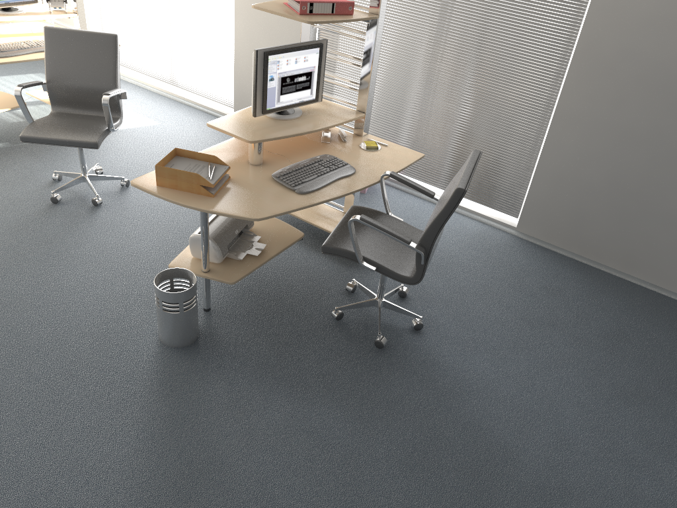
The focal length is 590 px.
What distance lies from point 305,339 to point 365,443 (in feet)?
2.39

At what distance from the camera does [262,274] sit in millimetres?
3666

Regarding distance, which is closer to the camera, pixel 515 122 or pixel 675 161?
pixel 675 161

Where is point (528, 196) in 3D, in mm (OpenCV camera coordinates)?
(1366, -416, 4214)

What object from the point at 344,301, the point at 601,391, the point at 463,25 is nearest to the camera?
the point at 601,391

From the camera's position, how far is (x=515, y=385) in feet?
10.2

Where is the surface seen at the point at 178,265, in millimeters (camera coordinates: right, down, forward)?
(-873, 63, 3191)

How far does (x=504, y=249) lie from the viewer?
4.21 m

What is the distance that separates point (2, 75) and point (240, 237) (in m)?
4.09

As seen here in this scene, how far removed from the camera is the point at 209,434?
2.65 metres

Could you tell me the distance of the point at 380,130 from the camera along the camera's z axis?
4763mm

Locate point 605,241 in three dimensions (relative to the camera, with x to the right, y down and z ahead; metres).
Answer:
(1.84, -0.08, 4.04)

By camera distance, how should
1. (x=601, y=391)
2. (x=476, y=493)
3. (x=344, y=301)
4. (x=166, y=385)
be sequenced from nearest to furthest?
(x=476, y=493) < (x=166, y=385) < (x=601, y=391) < (x=344, y=301)

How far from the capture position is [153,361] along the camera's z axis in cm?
298

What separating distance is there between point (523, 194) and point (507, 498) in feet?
7.84

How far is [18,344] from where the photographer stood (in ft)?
9.76

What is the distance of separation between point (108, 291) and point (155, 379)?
769mm

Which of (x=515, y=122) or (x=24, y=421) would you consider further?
(x=515, y=122)

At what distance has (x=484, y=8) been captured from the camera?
3894 millimetres

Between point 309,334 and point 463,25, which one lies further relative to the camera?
point 463,25

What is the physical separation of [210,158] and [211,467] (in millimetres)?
1530

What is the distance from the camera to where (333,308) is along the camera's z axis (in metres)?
3.46

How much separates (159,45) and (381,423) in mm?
4573
